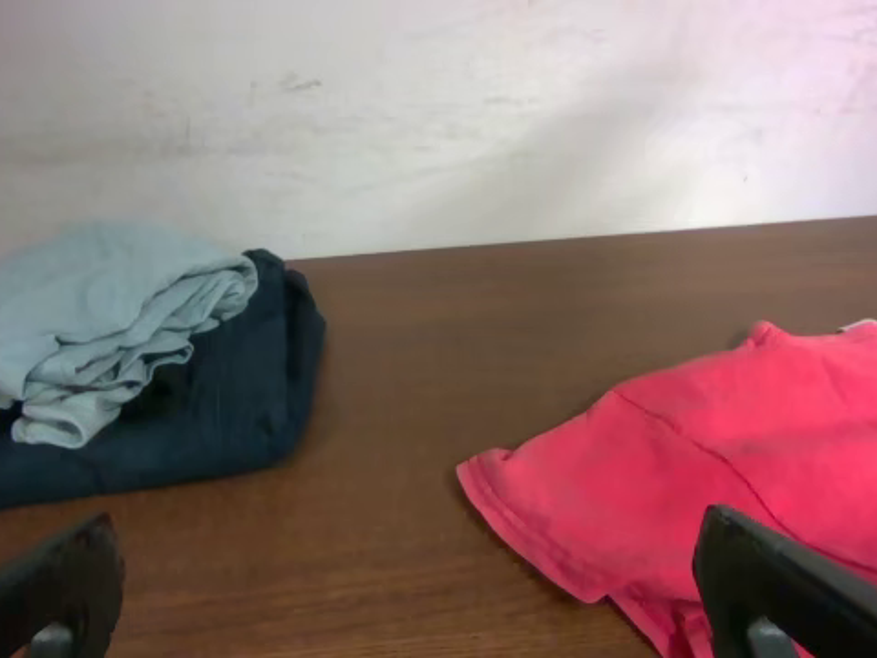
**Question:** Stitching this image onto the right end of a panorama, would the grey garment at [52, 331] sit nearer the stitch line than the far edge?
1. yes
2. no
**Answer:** 1.

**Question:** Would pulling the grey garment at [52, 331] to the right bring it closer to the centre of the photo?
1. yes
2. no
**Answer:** 1.

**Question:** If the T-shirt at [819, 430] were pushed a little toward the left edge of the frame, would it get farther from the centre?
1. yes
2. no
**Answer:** 2.

